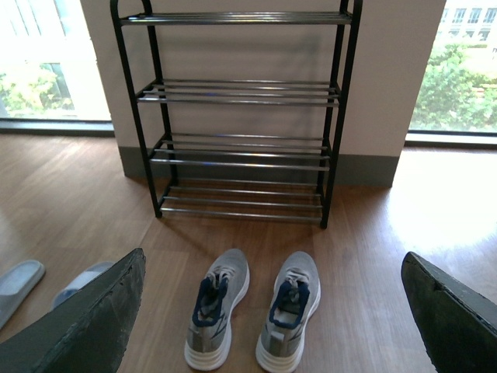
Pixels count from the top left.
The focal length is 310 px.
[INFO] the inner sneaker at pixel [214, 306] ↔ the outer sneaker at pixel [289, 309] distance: 5.6in
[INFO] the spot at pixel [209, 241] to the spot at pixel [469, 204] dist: 32.9in
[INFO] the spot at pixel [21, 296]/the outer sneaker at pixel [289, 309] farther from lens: The spot at pixel [21, 296]
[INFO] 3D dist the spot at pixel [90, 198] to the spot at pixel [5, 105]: 46.9in
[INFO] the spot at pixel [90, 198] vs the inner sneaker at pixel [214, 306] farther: The spot at pixel [90, 198]
